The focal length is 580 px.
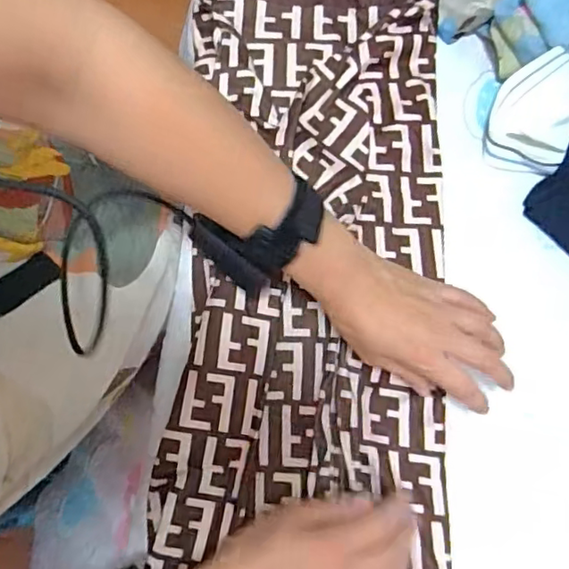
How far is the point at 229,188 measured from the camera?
0.344 m

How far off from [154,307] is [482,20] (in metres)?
0.394

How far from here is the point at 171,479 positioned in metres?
0.448

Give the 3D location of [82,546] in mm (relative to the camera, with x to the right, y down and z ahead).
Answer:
(-197, 248, 577)

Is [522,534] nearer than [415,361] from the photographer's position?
No

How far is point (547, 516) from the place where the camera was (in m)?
0.500

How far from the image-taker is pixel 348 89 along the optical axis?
509 millimetres

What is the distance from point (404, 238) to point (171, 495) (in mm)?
276

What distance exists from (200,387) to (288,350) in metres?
0.079

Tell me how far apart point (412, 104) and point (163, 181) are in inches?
10.76

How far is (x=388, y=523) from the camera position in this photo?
0.408 meters

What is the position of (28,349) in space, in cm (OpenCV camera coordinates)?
(-19.1, 4.6, 42.5)

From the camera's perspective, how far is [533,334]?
51.1cm

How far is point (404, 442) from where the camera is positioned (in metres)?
0.484

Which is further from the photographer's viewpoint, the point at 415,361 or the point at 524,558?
the point at 524,558

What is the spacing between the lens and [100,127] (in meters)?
0.303

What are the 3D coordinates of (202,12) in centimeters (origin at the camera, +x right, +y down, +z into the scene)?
(-7.8, -25.7, 51.3)

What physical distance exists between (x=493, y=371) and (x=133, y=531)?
0.315 metres

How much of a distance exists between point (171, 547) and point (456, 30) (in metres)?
0.502

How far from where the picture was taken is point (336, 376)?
47.8 cm

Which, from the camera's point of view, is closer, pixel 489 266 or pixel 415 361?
pixel 415 361
